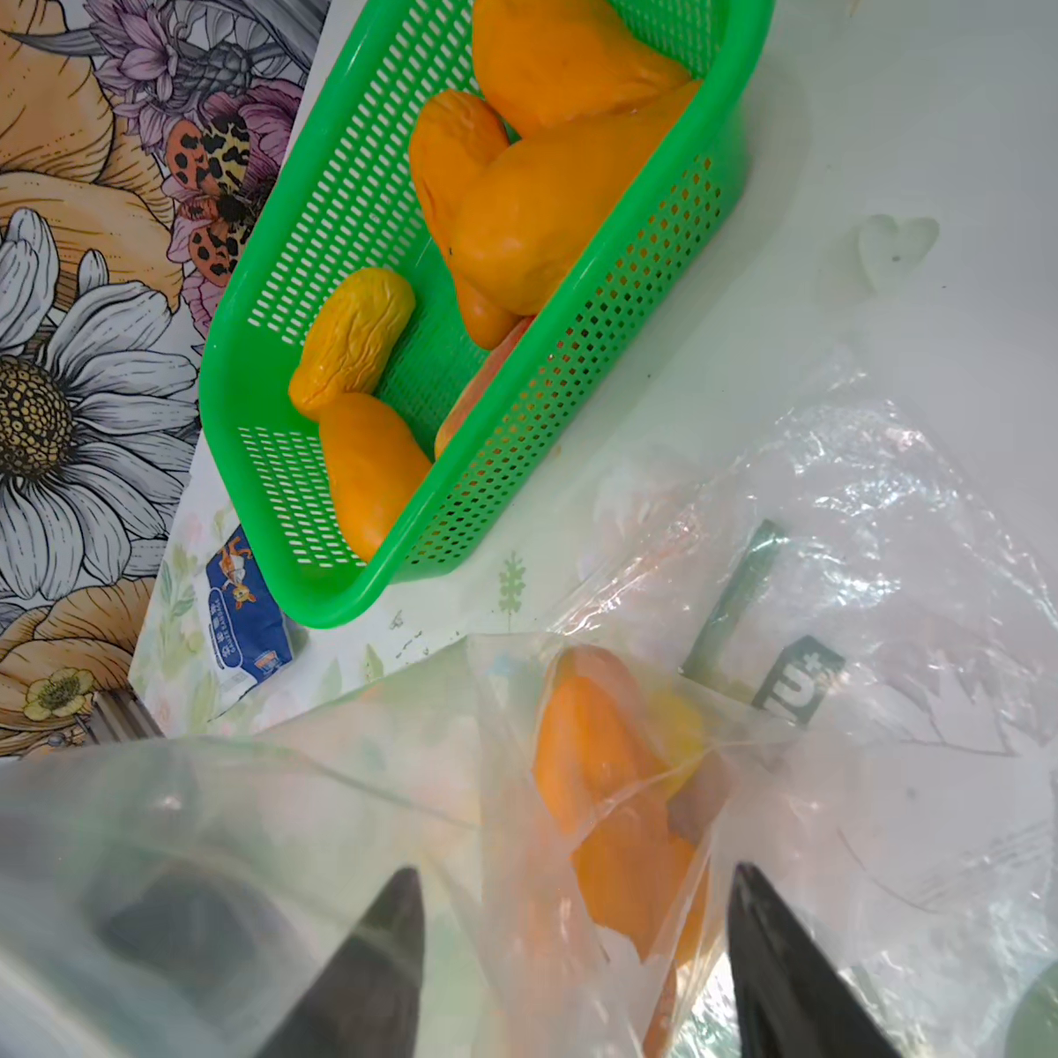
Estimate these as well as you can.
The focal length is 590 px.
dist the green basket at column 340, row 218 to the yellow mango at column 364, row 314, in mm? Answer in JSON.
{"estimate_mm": 63}

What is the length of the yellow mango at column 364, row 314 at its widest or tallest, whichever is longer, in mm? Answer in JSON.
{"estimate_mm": 115}

